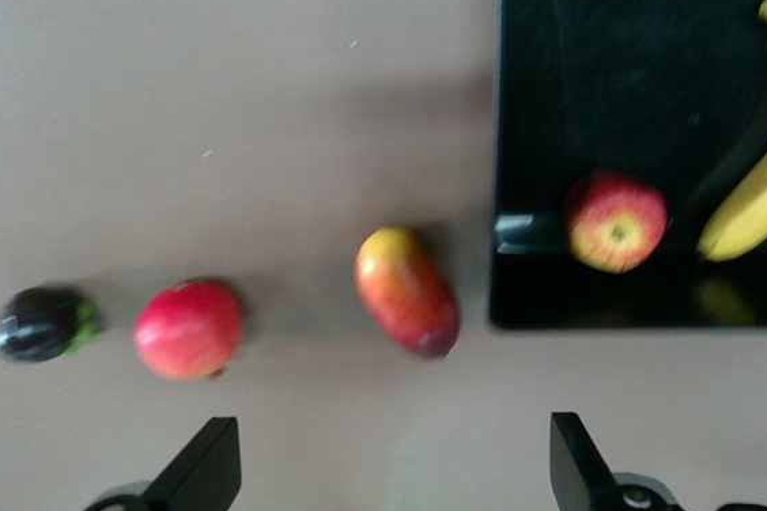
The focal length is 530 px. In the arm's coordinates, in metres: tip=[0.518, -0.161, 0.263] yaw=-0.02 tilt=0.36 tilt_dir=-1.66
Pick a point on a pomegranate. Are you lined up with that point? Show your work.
Pomegranate: at (188, 328)
Spot straight below the gripper: (425, 156)
Gap right in the image ≈ -0.187 m
Gap up in the image ≈ -0.120 m
Image right, in the arm's axes = (cos(yaw), sin(yaw)) = (cos(-0.02), sin(-0.02)) = (1.000, -0.020)
Image up, in the arm's axes = (-sin(yaw), cos(yaw)) = (0.020, 1.000)
Move = gap right * image right + gap up * image up = -0.187 * (1.000, -0.020) + (-0.120) * (0.020, 1.000) = (-0.189, -0.116) m
New position = tip + move = (0.518, -0.161) + (-0.189, -0.116) = (0.329, -0.277) m
Distance to move = sqrt((-0.189)^2 + (-0.116)^2) = 0.222 m
Lined up (within 0.02 m)? 0.222 >= 0.02, so no
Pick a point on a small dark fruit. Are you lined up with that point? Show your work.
Small dark fruit: at (41, 322)
Spot straight below the gripper: (425, 156)
Gap right in the image ≈ -0.318 m
Gap up in the image ≈ -0.125 m
Image right, in the arm's axes = (cos(yaw), sin(yaw)) = (cos(-0.02), sin(-0.02)) = (1.000, -0.020)
Image up, in the arm's axes = (-sin(yaw), cos(yaw)) = (0.020, 1.000)
Move = gap right * image right + gap up * image up = -0.318 * (1.000, -0.020) + (-0.125) * (0.020, 1.000) = (-0.321, -0.119) m
New position = tip + move = (0.518, -0.161) + (-0.321, -0.119) = (0.197, -0.280) m
Distance to move = sqrt((-0.321)^2 + (-0.119)^2) = 0.342 m
Lined up (within 0.02 m)? 0.342 >= 0.02, so no
